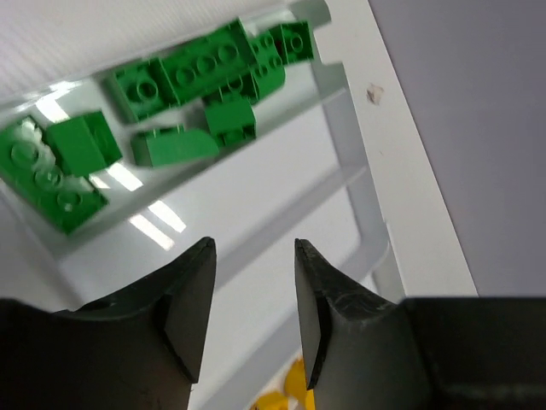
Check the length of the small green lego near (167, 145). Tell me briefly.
Looks like 5.1 centimetres.

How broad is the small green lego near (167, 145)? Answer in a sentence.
My estimate is 2.1 centimetres.

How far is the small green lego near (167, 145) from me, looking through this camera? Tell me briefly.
Somewhere near 20.5 centimetres.

